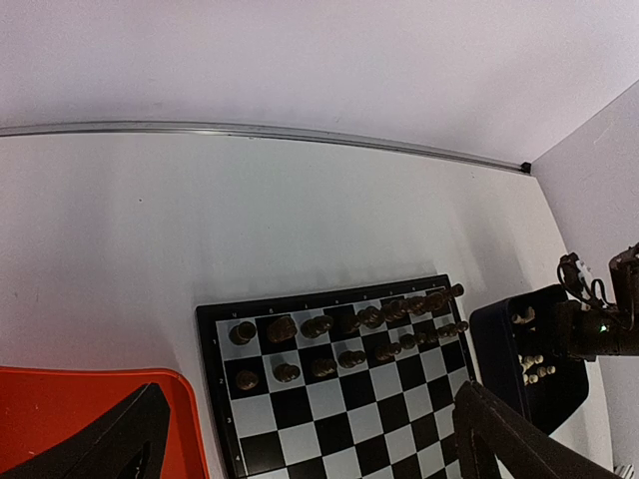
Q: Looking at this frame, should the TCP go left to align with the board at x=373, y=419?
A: No
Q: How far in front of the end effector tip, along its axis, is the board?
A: 11.2 centimeters
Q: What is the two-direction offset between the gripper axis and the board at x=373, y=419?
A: Right: 5.7 centimeters / down: 17.8 centimeters
